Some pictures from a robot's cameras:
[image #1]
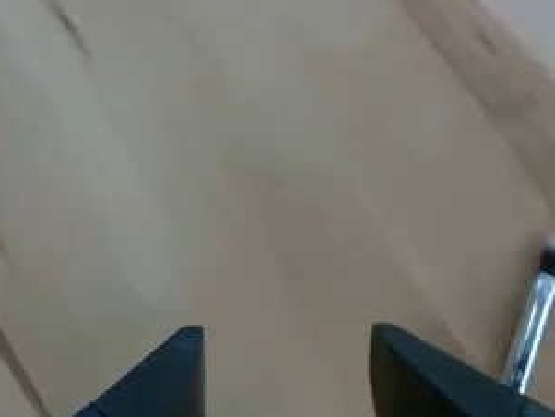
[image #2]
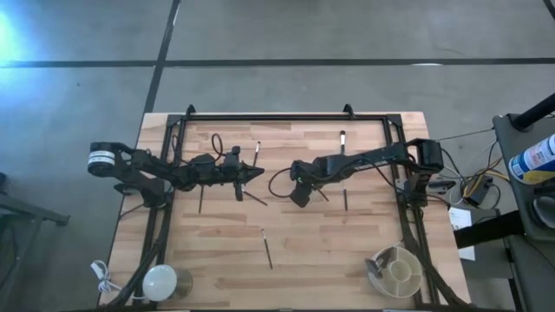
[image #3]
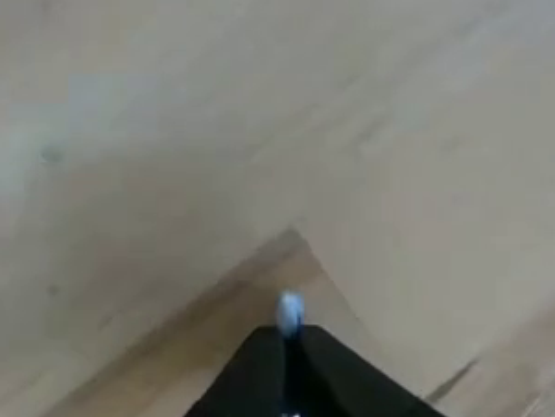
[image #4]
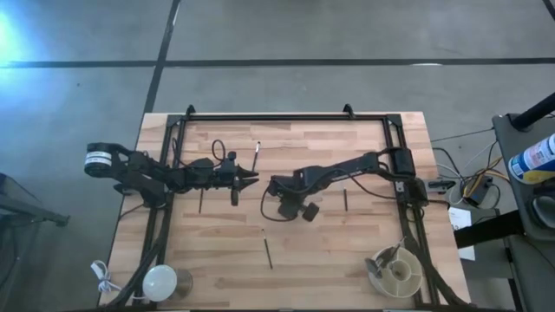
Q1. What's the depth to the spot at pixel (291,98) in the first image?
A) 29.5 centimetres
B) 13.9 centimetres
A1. B

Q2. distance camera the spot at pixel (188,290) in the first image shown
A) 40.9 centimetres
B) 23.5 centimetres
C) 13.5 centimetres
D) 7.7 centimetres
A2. C

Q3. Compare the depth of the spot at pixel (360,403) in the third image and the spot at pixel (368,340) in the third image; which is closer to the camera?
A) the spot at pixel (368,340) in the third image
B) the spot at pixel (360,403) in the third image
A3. B

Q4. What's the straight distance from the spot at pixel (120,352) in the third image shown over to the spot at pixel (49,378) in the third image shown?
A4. 1.2 centimetres.

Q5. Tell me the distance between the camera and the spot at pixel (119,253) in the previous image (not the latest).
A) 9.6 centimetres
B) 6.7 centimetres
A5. A

